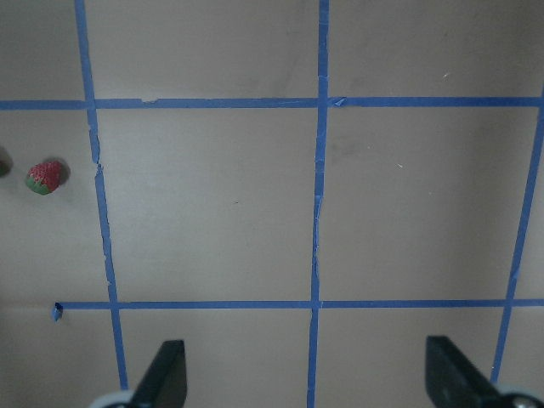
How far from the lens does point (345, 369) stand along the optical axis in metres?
0.506

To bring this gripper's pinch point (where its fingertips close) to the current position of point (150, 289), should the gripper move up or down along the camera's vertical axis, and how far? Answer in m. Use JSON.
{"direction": "down", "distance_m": 0.043}

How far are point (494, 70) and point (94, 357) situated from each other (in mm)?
569

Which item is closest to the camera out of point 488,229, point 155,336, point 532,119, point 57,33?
point 57,33

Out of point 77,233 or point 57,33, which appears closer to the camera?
point 57,33

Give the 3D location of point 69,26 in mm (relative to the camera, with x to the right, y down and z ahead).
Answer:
(-203, -178, 391)

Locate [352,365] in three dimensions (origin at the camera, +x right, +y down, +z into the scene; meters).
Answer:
(0.101, 0.205, 0.505)

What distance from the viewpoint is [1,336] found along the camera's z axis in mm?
488

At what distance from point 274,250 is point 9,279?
31.6 cm

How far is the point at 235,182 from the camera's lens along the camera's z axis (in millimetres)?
437

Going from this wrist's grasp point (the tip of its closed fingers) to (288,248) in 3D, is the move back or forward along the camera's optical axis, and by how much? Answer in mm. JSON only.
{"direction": "forward", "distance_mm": 299}

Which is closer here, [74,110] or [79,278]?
[74,110]

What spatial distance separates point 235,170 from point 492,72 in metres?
0.287

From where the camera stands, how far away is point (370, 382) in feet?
1.680

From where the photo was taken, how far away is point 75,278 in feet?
1.531

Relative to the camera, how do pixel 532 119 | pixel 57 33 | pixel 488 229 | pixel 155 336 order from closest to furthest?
pixel 57 33 → pixel 532 119 → pixel 488 229 → pixel 155 336

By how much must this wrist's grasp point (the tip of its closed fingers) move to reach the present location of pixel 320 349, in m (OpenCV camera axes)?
(0.047, 0.124, 0.337)

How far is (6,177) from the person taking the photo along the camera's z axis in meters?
0.432

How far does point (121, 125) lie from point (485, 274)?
451 mm

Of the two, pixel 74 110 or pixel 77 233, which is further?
pixel 77 233

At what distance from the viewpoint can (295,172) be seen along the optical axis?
43.4cm

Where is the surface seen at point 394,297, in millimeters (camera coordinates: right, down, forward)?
(147, 112, 478)

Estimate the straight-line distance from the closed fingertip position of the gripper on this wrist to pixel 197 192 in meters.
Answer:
0.304

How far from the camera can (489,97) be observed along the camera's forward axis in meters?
0.413

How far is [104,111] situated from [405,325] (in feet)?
1.400

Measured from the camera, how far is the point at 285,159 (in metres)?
0.430

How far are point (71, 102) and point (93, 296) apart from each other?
0.226m
